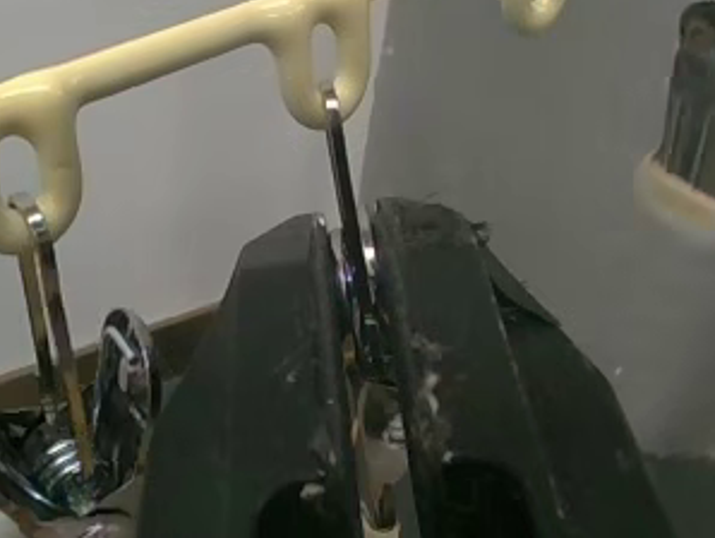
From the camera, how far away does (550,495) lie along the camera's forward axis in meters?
0.065

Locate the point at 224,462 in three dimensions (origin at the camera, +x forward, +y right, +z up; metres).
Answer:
(0.069, -0.010, -0.014)

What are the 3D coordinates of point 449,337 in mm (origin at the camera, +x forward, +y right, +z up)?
(76, 7, -5)

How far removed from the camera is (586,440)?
0.070 metres

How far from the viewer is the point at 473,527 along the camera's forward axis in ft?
0.222

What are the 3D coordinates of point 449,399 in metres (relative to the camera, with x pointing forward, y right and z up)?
(0.071, 0.007, -0.009)

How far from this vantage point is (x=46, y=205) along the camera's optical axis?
4.67 inches

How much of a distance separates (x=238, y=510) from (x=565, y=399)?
2.6cm

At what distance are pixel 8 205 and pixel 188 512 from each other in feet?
0.207

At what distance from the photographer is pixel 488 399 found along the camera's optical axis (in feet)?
0.232

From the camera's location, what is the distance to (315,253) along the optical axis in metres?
0.092

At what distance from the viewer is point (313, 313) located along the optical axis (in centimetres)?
8.2

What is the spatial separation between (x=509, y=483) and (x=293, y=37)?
70mm

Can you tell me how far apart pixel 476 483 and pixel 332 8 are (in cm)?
7.3

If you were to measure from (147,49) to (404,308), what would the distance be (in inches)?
2.11

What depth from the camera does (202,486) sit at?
68 millimetres

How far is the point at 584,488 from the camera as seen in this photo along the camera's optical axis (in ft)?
0.220

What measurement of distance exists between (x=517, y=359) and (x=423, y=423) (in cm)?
1.1
